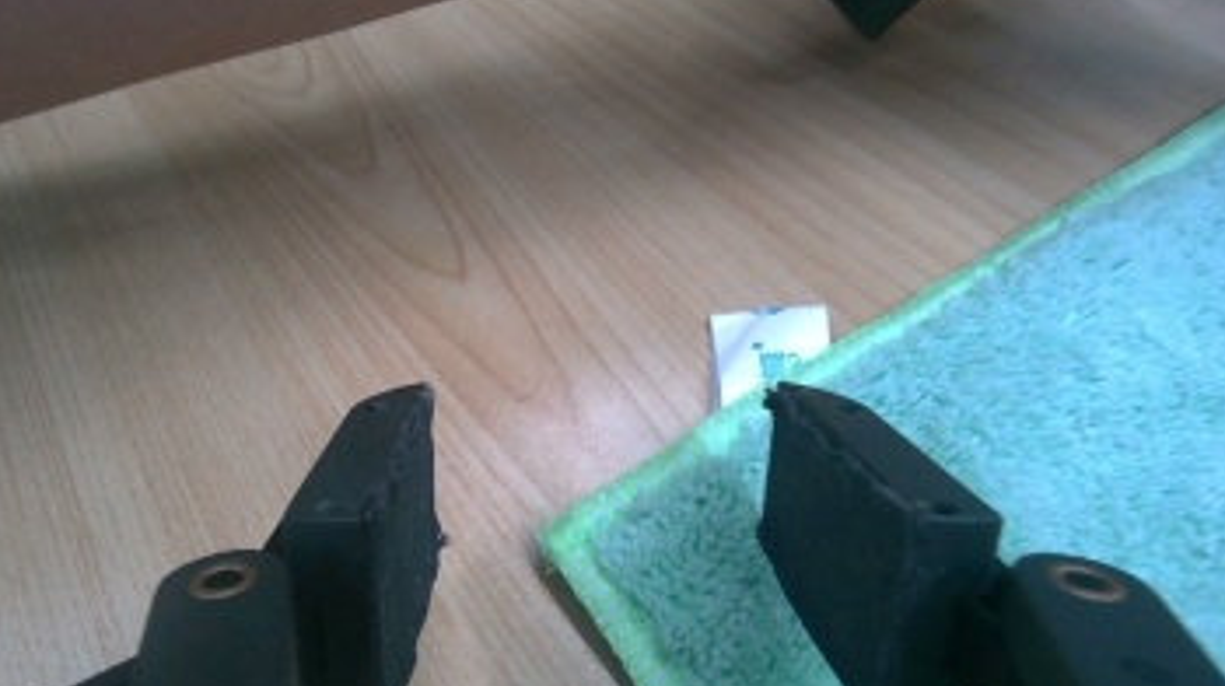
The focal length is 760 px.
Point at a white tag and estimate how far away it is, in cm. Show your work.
Pixel: (768, 337)
Opposite edges: (716, 360), (810, 354)
Size in the image = sqrt((810 - 716)**2 + (360 - 354)**2) = 94 px
True size ~ 1.7 cm
Depth = focal length * true size / size in the image = 760 * 1.7 / 94 = 13.7 cm
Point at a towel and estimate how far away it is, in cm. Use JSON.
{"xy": [1072, 372], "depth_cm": 13.1}
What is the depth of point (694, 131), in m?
0.172
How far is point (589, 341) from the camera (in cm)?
14.1
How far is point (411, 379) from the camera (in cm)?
13.8
